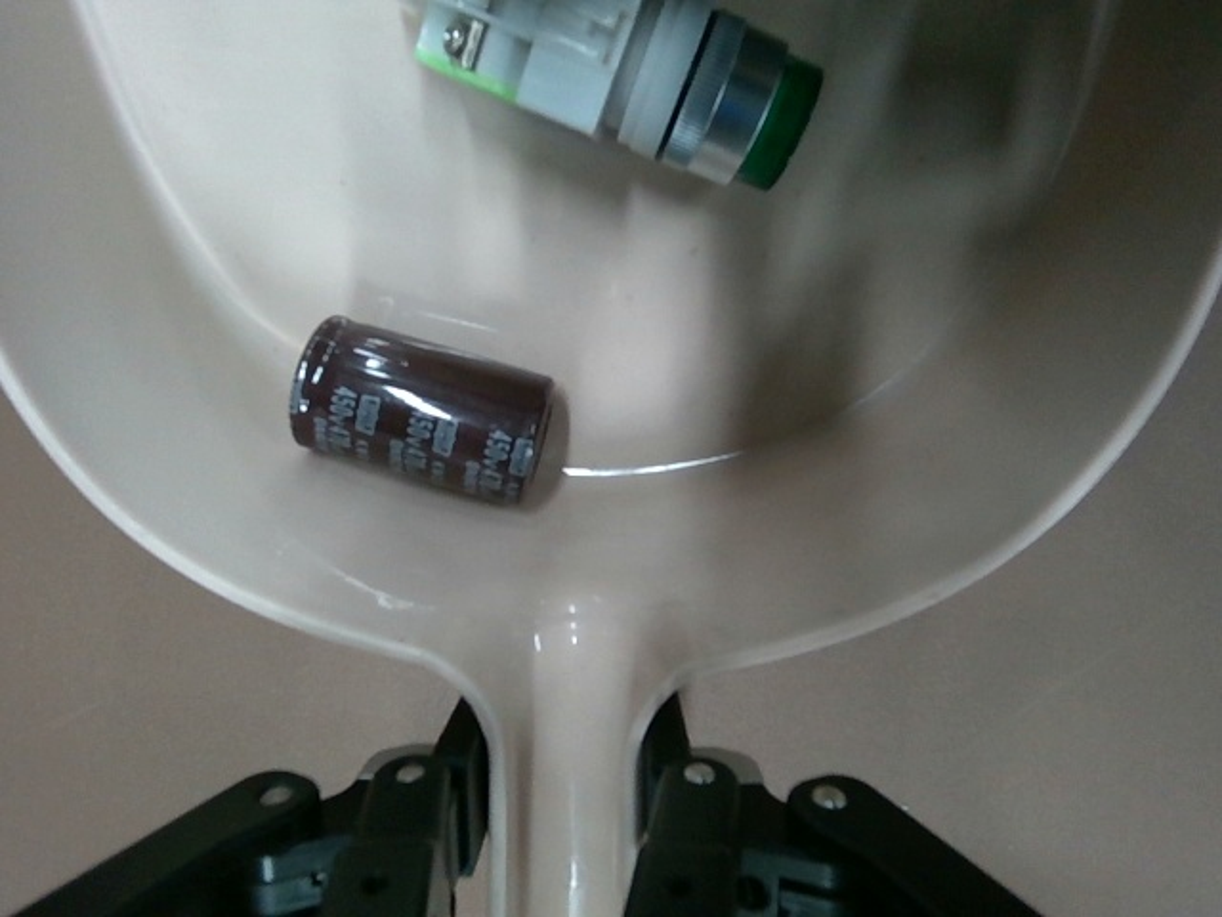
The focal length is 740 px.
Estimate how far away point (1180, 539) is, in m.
0.19
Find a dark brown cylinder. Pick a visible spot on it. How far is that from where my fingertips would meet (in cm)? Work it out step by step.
Where the fingertips would meet: at (570, 746), depth ≈ 16.4 cm
Dark brown cylinder: at (447, 419), depth ≈ 18.2 cm
Forward = object depth - fingertip depth = 18.2 - 16.4 = 1.8 cm
Right of the fingertips ≈ -3.1 cm
Down from the fingertips ≈ -7.4 cm
Distance = sqrt(forward^2 + right^2 + down^2) = sqrt(1.8^2 + (-3.1)^2 + (-7.4)^2) = 8.2 cm
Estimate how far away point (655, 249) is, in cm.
19.1
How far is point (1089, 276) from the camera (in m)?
0.17
